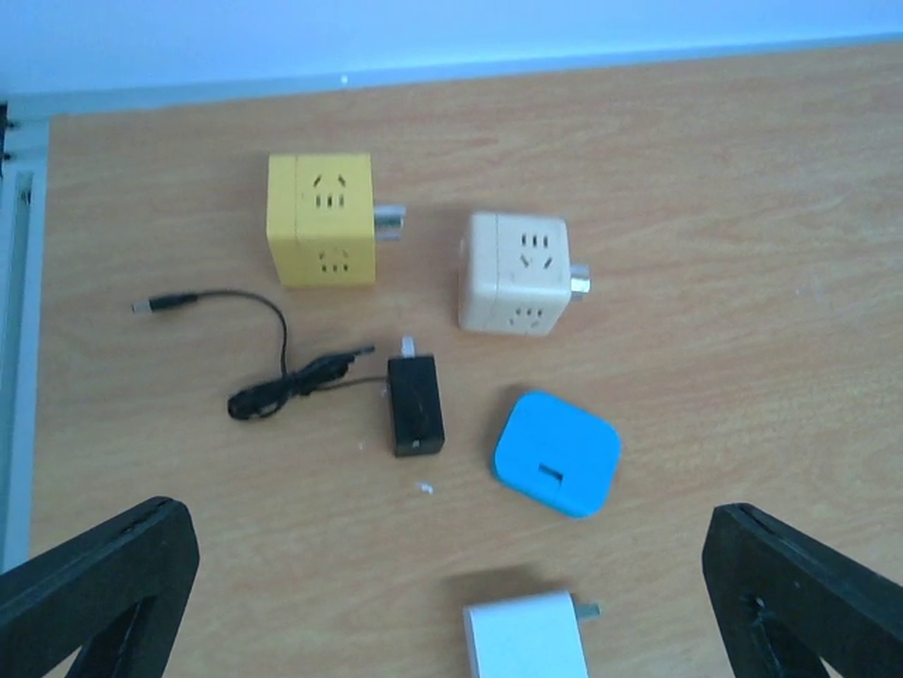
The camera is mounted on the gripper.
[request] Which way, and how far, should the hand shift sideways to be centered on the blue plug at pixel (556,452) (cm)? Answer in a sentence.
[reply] The left/right gap between the gripper fingers and the blue plug at pixel (556,452) measures 5.7 cm right.
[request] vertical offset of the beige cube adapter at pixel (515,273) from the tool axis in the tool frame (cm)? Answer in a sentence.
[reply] For the arm to point straight at the beige cube adapter at pixel (515,273), its up/down shift in gripper coordinates is 3.0 cm down.
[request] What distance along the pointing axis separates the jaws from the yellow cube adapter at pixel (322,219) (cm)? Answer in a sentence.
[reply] Only counting the approach direction, the yellow cube adapter at pixel (322,219) is forward of the fingertip plane by 22.7 cm.
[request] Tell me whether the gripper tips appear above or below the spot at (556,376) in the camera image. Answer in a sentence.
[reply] In the camera image, the gripper tips are below the spot at (556,376).
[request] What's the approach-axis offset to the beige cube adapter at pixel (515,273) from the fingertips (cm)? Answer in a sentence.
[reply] Measured along the approach axis, the fingertips are short of the beige cube adapter at pixel (515,273) by 21.8 cm.
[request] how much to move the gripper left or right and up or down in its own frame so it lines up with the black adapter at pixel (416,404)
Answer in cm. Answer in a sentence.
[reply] The alignment correction needed for the black adapter at pixel (416,404) in the gripper's own frame is 1.9 cm left and 8.7 cm down.
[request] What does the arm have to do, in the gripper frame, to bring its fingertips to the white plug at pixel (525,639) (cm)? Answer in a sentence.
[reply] In the end effector's frame, the offset from the fingertips to the white plug at pixel (525,639) is 3.4 cm right, 16.6 cm down and 9.7 cm forward.
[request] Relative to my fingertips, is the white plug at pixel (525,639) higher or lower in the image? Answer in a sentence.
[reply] The white plug at pixel (525,639) is lower in the image.
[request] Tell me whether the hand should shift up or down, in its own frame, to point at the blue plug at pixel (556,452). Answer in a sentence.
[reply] To aim directly at the blue plug at pixel (556,452), the end effector must shift, in its own frame, down.
